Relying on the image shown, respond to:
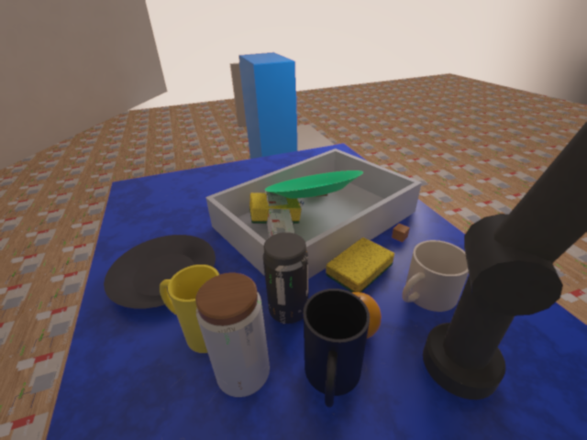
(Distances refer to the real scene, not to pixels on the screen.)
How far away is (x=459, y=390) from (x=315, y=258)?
271 millimetres

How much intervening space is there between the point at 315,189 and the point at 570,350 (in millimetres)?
436

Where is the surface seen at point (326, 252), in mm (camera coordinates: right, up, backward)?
(59, -58, -567)

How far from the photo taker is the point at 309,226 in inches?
27.14

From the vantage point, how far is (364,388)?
40.5 cm

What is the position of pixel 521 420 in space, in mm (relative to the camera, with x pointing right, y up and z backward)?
(263, -231, -369)

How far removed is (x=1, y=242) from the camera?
1.956 meters

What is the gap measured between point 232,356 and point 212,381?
0.343ft

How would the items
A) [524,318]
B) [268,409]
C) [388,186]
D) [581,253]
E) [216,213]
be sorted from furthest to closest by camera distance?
[581,253] > [388,186] > [216,213] > [524,318] > [268,409]

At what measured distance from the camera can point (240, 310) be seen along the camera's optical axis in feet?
1.049

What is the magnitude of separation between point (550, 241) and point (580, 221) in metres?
0.025

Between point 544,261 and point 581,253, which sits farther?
point 581,253

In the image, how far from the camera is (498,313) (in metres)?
0.326

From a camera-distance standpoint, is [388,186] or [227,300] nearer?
[227,300]

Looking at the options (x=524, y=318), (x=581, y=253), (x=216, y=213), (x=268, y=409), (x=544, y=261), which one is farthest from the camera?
(x=581, y=253)

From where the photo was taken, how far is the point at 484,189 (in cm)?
230.0

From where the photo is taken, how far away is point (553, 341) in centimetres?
45.0

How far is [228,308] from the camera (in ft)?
1.057

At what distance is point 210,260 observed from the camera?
587mm

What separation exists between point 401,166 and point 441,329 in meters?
2.400

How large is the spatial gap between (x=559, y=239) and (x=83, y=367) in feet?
1.870

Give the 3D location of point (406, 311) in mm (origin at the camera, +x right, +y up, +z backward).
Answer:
(178, -143, -501)
